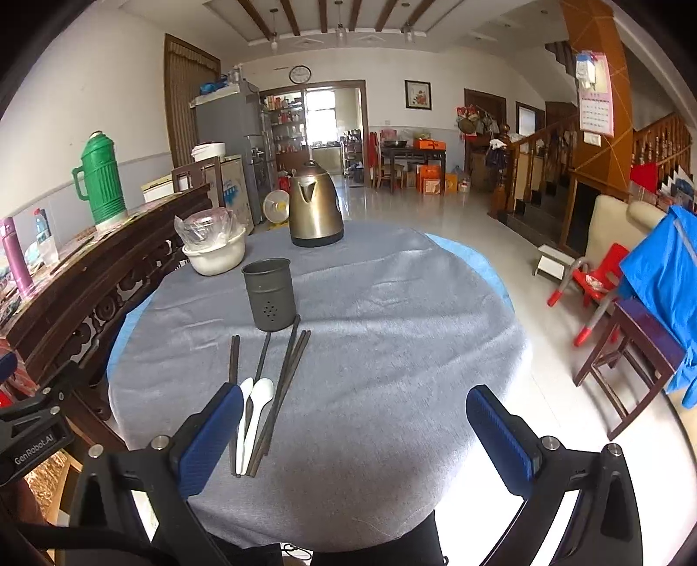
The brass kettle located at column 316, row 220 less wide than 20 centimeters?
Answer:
yep
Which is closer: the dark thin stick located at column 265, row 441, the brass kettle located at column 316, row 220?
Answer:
the dark thin stick
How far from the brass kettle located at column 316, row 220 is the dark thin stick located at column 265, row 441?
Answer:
roughly 55.8 centimeters
